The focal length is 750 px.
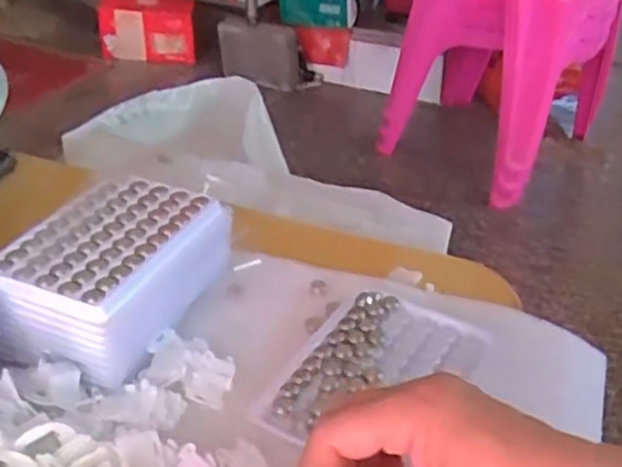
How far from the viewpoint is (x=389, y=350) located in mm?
432

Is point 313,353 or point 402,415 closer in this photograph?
point 402,415

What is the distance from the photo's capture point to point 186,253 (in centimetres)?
45.4

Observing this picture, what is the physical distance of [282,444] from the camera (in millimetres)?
377

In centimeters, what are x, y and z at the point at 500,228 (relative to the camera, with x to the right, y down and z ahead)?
(46.8, -1.3, 184.3)

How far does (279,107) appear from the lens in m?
2.436

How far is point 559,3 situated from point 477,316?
1.506 meters

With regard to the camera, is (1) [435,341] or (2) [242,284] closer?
(1) [435,341]

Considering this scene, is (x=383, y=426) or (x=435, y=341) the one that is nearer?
(x=383, y=426)

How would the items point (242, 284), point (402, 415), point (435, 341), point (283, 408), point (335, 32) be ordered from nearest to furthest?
point (402, 415)
point (283, 408)
point (435, 341)
point (242, 284)
point (335, 32)

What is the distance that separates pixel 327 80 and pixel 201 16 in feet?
1.763

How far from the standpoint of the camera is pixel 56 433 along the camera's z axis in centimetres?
35.7

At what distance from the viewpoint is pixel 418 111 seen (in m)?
2.398

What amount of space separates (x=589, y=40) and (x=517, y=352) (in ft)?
5.267

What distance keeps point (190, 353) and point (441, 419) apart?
184mm

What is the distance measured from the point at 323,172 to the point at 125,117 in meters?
1.308

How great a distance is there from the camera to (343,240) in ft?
1.802

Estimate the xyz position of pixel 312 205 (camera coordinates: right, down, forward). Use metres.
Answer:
(0.001, -0.026, 0.691)

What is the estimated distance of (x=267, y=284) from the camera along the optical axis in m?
0.491

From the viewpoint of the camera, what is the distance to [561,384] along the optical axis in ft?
1.398

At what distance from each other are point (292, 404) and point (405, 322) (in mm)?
94

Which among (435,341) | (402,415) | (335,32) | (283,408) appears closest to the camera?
(402,415)

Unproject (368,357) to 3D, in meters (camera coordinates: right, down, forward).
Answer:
(0.033, 0.070, 0.426)
